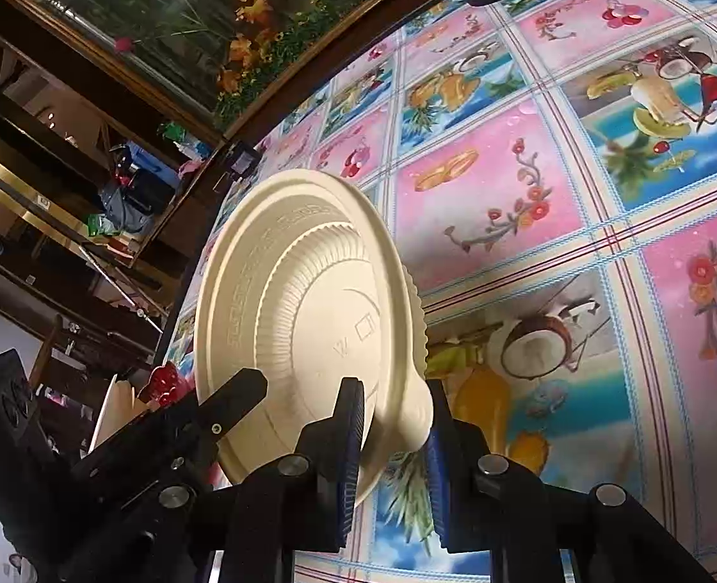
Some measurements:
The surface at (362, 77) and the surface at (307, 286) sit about 452 millimeters from each other.
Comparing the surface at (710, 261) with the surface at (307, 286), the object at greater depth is the surface at (307, 286).
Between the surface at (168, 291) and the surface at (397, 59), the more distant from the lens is the surface at (168, 291).
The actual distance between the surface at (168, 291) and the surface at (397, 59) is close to 2316 millimeters.
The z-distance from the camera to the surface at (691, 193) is 130 millimeters.
